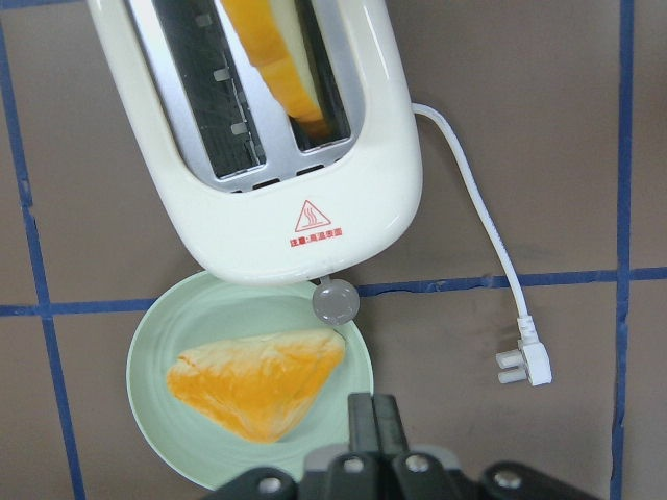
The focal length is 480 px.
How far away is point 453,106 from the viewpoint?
367mm

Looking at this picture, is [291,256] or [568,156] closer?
[291,256]

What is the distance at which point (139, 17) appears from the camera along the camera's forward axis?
0.214 m

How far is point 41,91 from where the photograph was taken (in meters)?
0.376

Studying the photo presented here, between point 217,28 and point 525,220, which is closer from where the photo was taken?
point 217,28

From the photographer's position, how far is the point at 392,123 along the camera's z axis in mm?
218

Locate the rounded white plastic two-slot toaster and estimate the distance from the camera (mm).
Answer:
(281, 208), 225 mm

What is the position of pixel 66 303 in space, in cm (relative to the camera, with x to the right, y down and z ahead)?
(-23.0, 4.8, 40.4)

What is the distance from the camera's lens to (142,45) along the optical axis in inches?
8.51

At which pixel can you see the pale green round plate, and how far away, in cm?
(188, 314), 39.5 cm

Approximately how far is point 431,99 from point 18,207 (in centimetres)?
34.3

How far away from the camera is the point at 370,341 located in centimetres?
40.2

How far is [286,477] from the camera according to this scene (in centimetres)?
10.7

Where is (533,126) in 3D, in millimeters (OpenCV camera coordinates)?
(148, -92, 367)

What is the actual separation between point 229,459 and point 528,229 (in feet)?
1.034

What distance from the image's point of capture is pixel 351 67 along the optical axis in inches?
8.52

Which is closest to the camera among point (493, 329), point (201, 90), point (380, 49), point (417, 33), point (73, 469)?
point (380, 49)

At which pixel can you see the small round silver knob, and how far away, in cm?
[336, 302], 24.7 cm

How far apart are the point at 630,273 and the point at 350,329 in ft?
0.745

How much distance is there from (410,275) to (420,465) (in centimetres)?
28.2
